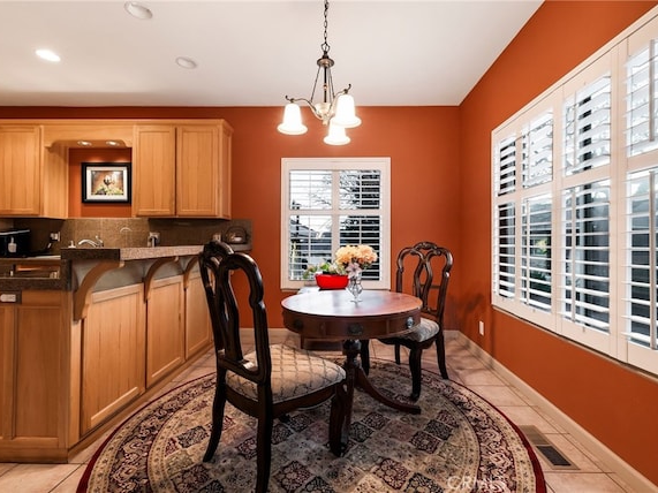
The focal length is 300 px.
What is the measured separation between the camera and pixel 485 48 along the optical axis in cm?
272

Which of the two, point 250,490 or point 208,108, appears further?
point 208,108

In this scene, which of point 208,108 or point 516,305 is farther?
point 208,108

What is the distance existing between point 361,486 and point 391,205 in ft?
9.64

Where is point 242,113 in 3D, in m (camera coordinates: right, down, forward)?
(-1.09, -1.67, 3.78)

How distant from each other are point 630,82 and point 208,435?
9.52 ft

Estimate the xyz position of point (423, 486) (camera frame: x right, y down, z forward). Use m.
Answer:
(0.43, 1.12, 1.43)

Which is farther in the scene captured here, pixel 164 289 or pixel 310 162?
pixel 310 162

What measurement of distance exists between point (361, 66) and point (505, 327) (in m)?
2.74

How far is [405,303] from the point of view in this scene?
192 centimetres

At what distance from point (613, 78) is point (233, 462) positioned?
2.76 metres

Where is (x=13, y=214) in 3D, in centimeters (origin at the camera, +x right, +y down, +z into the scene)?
(-362, -36, 333)

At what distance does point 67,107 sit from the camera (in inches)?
147

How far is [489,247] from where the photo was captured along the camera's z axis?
304cm

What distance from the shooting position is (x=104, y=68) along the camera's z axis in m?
2.94

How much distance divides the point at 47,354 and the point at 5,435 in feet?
1.58

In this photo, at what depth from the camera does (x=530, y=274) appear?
2331 millimetres

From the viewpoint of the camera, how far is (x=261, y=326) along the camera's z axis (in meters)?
1.27

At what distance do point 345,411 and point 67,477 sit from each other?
1.42m

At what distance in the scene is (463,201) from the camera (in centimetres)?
367

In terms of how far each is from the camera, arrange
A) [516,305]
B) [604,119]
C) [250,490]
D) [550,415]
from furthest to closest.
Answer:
[516,305] → [550,415] → [604,119] → [250,490]

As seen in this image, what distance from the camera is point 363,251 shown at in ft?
6.91

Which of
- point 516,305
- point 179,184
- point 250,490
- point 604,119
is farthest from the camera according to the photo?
point 179,184
